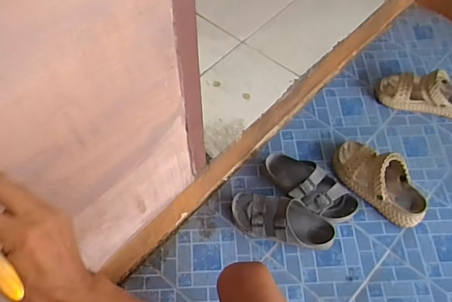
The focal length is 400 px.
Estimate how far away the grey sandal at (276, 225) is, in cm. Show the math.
Edges: (229, 208), (335, 231)
True size ≈ 25.0 cm
Size in pixels = √((335 − 229)² + (231 − 208)²) = 108 px
Distance from the camera = focal length × true size / size in pixels = 400 × 25.0 / 108 = 92.6 cm
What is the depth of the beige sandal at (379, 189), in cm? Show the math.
Edges: (339, 145), (425, 214)
True size ≈ 26.6 cm
Size in pixels = √((425 − 339)² + (214 − 145)²) = 110 px
Distance from the camera = focal length × true size / size in pixels = 400 × 26.6 / 110 = 96.7 cm
